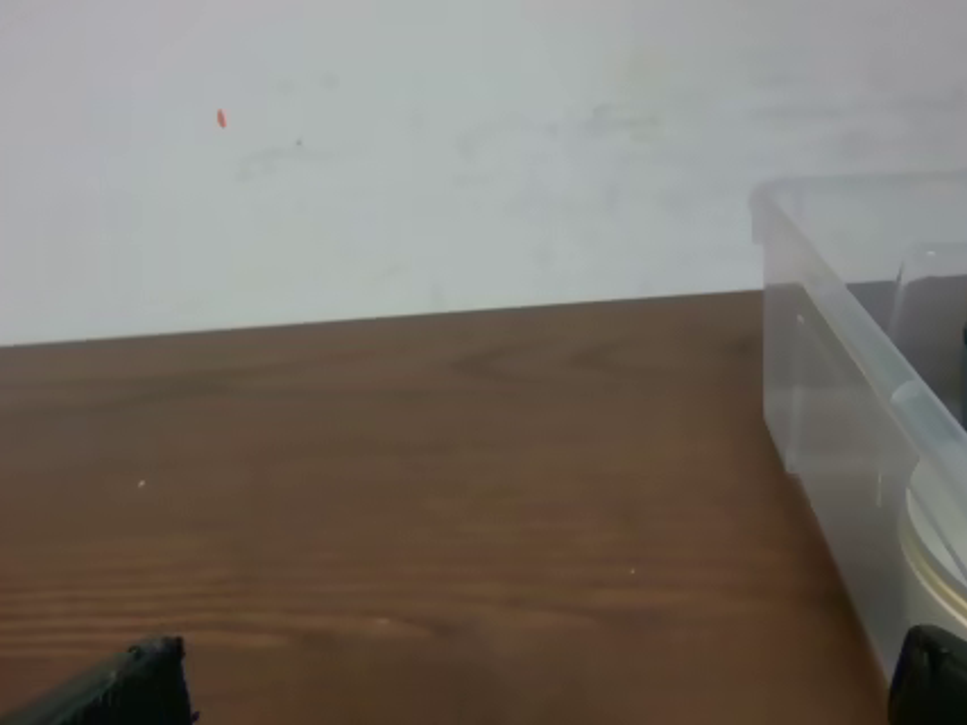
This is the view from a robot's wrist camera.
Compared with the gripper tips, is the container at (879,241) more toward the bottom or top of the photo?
top
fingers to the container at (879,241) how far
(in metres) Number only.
0.384
